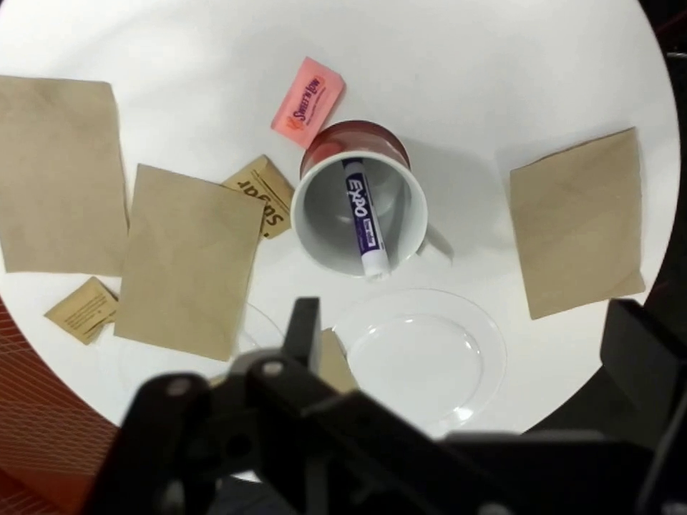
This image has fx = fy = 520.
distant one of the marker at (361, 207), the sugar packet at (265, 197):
The sugar packet
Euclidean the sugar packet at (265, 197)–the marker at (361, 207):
0.101 metres
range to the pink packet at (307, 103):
0.399 metres
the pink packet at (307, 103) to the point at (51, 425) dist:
0.807 metres
